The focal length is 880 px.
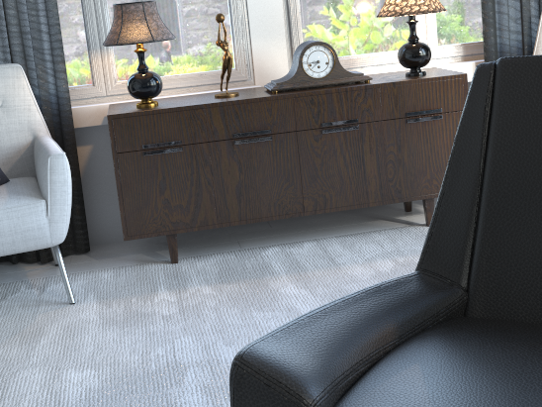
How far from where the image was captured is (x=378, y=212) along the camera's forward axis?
3877mm

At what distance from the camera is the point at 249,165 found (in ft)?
11.0

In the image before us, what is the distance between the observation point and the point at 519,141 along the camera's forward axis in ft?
5.52

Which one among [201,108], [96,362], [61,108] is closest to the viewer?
[96,362]

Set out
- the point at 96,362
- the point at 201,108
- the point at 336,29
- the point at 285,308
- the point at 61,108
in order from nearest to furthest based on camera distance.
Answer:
the point at 96,362 < the point at 285,308 < the point at 201,108 < the point at 61,108 < the point at 336,29

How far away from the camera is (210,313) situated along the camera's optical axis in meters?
2.83

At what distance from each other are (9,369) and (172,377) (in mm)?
524

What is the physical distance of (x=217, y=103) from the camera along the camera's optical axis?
3277mm

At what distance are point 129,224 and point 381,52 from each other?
4.47 ft

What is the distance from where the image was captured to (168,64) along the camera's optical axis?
12.2ft

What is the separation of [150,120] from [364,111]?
817 mm

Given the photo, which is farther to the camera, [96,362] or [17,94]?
[17,94]

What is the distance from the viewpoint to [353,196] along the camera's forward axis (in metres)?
3.44

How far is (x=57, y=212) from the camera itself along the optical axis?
3.01m

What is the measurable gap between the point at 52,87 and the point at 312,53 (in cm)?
106

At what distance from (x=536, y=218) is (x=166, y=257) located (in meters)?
2.09

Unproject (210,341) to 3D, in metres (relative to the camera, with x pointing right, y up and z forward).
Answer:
(-0.18, -0.40, 2.60)

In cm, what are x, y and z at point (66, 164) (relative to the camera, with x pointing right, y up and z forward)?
(-69, 13, 299)

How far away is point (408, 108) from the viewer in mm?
3397

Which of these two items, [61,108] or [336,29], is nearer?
[61,108]

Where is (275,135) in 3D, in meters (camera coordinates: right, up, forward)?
(0.02, 0.26, 3.34)

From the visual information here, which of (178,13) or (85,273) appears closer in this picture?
(85,273)

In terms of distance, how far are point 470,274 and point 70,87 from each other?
2.39 meters
